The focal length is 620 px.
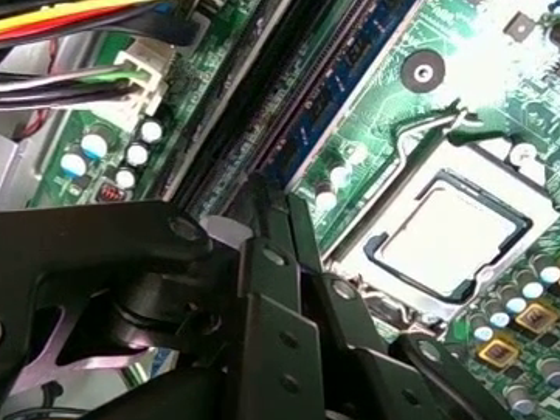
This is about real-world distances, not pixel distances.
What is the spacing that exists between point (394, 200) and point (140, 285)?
0.337 feet

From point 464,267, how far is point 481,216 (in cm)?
1.9

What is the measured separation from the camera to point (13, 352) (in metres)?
0.071

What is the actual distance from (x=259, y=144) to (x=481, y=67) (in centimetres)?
6.4

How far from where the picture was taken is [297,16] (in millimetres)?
162

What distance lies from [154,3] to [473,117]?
97 mm

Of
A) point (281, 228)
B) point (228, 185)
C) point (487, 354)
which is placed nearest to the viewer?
point (281, 228)

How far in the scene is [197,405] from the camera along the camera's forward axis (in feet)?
0.269

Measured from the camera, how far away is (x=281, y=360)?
3.50 inches

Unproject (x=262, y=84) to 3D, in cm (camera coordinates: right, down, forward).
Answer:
(-0.5, -3.5, 17.5)

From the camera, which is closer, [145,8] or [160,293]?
[160,293]

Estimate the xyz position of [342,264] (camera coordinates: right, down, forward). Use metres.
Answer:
(0.020, 0.018, 0.203)

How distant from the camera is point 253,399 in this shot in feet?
0.256

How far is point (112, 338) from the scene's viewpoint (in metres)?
0.111

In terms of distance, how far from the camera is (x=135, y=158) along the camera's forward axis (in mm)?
178

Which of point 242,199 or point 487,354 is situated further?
point 487,354

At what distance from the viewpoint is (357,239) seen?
198 mm

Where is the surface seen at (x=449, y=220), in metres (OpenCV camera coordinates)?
(0.051, 0.004, 0.193)

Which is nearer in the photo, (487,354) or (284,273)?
(284,273)

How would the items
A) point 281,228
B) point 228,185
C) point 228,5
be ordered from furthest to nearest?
point 228,185 > point 228,5 > point 281,228

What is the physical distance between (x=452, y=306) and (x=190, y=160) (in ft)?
0.333

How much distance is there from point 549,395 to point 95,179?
183 mm

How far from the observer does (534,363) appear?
0.227 metres
